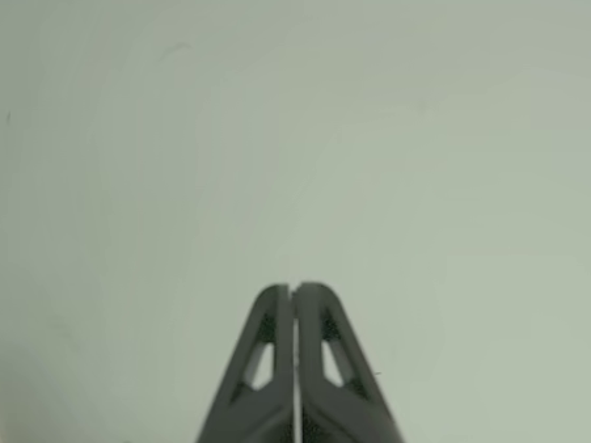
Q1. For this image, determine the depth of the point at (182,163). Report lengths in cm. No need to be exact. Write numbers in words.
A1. sixty-eight centimetres

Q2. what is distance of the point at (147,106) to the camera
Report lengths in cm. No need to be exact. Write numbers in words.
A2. sixty-five centimetres

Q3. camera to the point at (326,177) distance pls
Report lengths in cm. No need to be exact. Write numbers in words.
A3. sixty-eight centimetres

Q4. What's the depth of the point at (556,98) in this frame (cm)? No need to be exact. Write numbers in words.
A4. sixty-three centimetres

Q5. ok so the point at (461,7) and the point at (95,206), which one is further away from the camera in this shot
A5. the point at (95,206)

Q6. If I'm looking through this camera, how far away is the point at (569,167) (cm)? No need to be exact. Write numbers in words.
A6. sixty-seven centimetres

